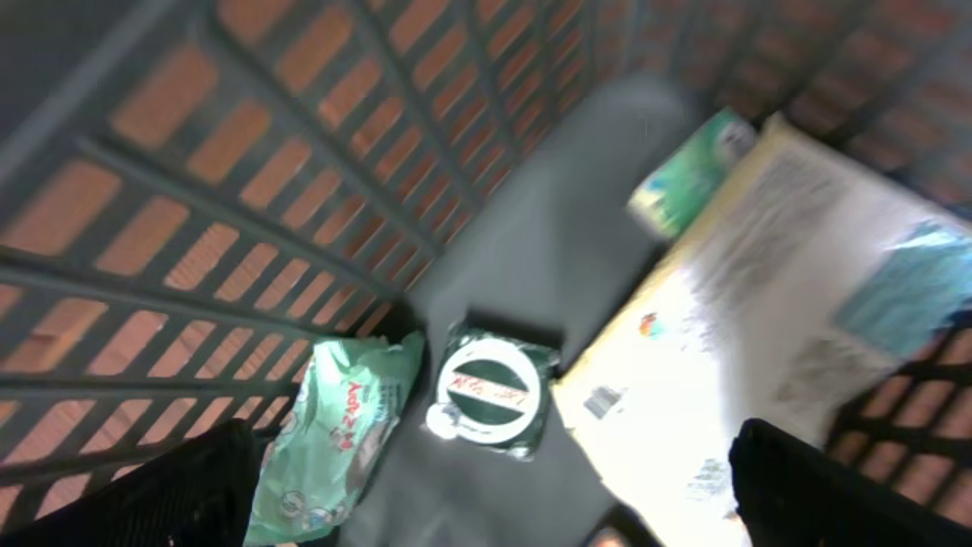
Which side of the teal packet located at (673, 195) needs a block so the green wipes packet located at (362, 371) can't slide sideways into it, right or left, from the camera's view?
left

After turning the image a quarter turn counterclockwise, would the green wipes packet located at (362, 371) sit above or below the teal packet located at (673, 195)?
below

